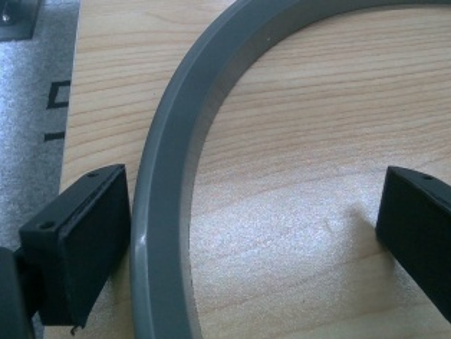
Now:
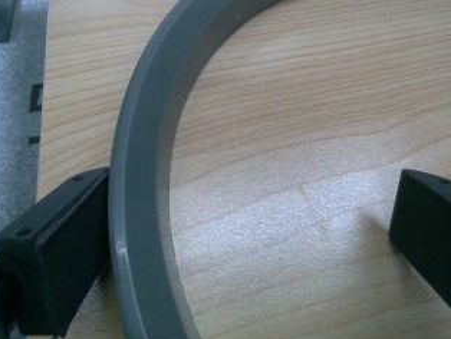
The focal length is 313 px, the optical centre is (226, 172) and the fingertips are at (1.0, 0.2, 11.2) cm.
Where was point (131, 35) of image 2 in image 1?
[158, 52]
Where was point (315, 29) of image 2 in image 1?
[346, 55]
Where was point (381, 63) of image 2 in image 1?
[414, 96]
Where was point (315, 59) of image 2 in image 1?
[345, 88]
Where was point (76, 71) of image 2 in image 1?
[103, 86]
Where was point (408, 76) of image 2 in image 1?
[443, 111]
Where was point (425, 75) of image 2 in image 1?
out of view
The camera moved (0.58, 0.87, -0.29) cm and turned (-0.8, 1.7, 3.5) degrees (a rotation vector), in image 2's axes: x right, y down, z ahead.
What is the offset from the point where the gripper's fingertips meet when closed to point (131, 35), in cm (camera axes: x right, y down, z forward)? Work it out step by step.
In image 1: (158, 52)
Lens distortion: small
With the camera's turn undone = (158, 52) rotated by (0.8, -1.7, -3.5) degrees = (140, 51)
Disparity in y = 51 − 35 = 16 px
Pixels from centre = 51 − 172 = -121 px
Depth = (focal length × move down − pixels from centre × move ahead) ÷ disparity = (313 × 0.87 − (-121) × (-0.29)) ÷ 16 = (272.31 − 35.09) ÷ 16 = 237.22 ÷ 16 = 14.8 cm
Right of the camera = (x − centre x) × depth ÷ focal length = (131 − 226) × 14.8 ÷ 313 = -4.5 cm
Down from the camera = (y − centre y) × depth ÷ focal length = (35 − 172) × 14.8 ÷ 313 = -6.5 cm
From the fingertips = (right, down, depth) − fingertips = (-4.5, -6.5, 14.8) − (1.0, 0.2, 11.2) = (-5.5, -6.7, 3.6) cm
Between the fingers? no
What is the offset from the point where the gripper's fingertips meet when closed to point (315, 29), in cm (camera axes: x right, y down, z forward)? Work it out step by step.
In image 1: (346, 55)
Lens distortion: small, but the shift is too small to rely on once the turn is undone
Depth ≈ 14.4 cm
Right of the camera = (x − centre x) × depth ÷ focal length = (315 − 226) × 14.4 ÷ 313 = 4.1 cm
Down from the camera = (y − centre y) × depth ÷ focal length = (29 − 172) × 14.4 ÷ 313 = -6.6 cm
From the fingertips = (right, down, depth) − fingertips = (4.1, -6.6, 14.4) − (1.0, 0.2, 11.2) = (3.1, -6.8, 3.2) cm
Between the fingers? no
